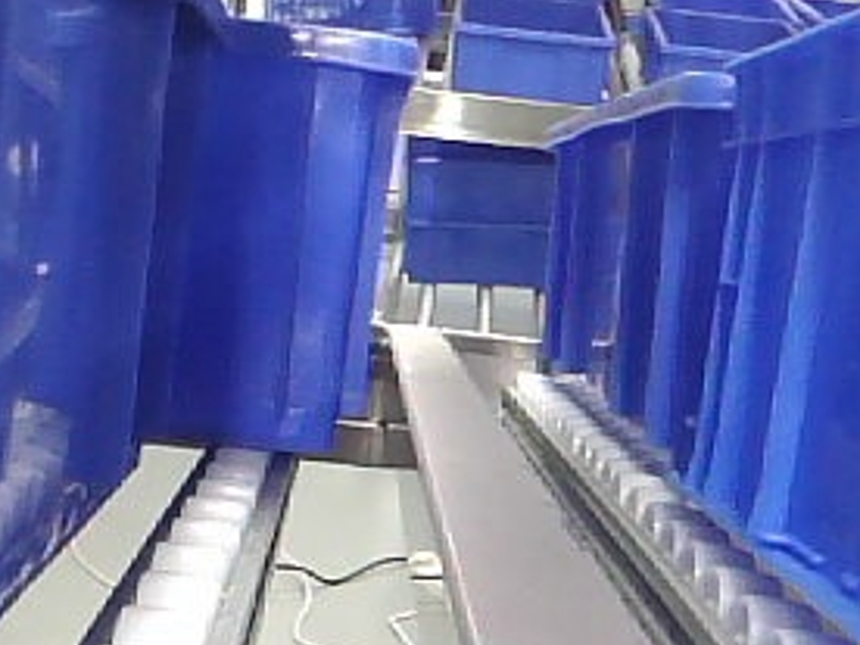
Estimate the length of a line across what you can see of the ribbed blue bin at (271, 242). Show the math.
Real span ≈ 17.5 cm
Edge pixels: (243, 444), (303, 28)
Span in the image = √((303 − 243)² + (444 − 28)²) = 420 px
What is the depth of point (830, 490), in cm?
42.1
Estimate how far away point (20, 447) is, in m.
0.348
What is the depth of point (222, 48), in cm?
54.3
